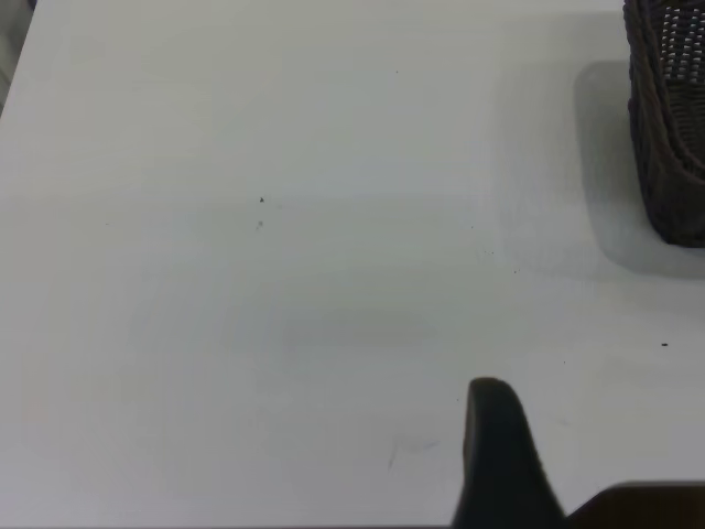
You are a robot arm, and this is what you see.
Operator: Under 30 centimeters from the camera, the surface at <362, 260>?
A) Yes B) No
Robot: B
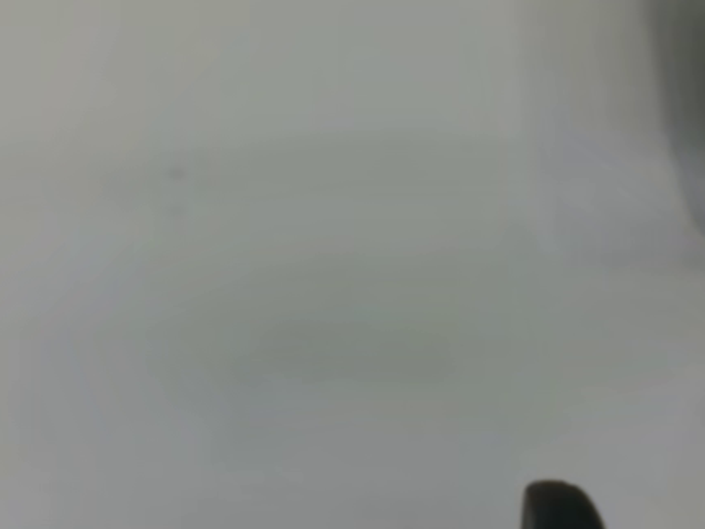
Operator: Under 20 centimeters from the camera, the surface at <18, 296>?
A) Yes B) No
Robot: B
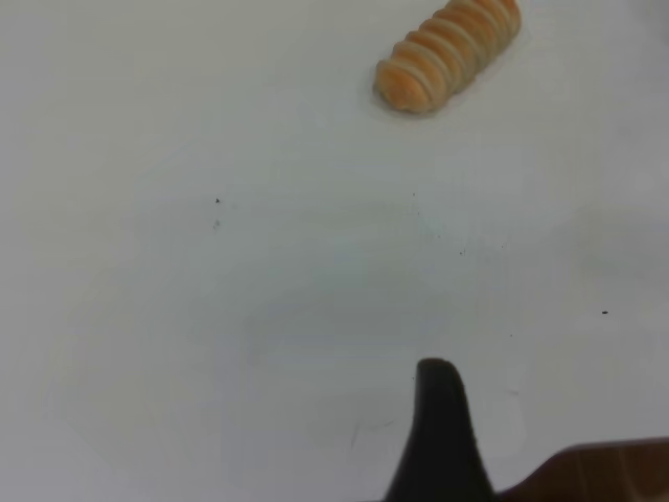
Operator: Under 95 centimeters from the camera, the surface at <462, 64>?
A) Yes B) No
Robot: A
